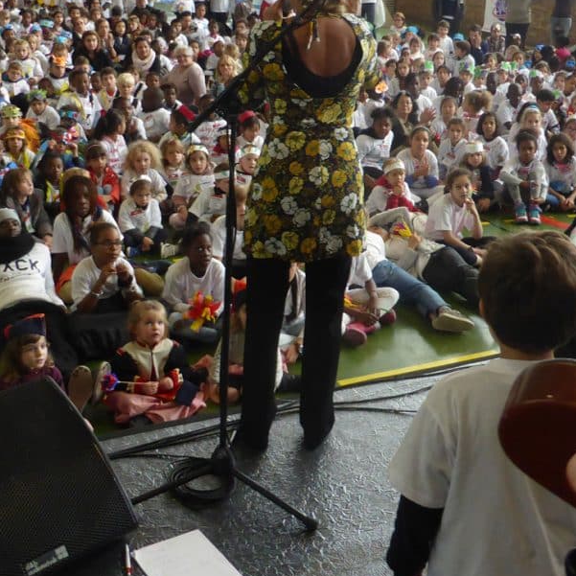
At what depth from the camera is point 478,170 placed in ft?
21.9

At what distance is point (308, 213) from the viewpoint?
2573mm

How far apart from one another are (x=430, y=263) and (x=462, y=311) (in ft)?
1.20

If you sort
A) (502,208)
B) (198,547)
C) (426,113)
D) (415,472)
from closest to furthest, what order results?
(415,472), (198,547), (502,208), (426,113)

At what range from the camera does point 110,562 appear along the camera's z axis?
241cm

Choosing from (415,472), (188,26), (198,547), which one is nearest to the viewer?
(415,472)

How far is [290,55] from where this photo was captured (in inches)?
94.7

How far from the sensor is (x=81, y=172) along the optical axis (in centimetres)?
486

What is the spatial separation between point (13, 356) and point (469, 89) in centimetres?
650

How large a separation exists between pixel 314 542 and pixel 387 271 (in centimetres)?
239

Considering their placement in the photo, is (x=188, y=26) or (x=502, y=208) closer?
(x=502, y=208)

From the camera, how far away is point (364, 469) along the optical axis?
288 centimetres

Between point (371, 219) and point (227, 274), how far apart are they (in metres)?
3.09

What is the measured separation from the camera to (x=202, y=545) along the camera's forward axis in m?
2.50

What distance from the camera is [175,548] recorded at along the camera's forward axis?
2486mm

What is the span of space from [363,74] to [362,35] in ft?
0.36

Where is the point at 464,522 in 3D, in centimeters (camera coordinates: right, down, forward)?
(31, 41, 152)

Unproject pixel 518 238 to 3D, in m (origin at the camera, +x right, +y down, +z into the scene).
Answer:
(0.39, -0.09, 1.47)

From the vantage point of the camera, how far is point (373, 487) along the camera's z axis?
2.79 meters

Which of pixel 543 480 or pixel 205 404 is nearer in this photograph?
pixel 543 480

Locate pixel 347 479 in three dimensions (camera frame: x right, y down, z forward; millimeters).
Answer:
(195, 630, 2823)

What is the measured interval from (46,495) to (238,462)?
0.80 metres

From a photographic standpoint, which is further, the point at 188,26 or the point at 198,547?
the point at 188,26
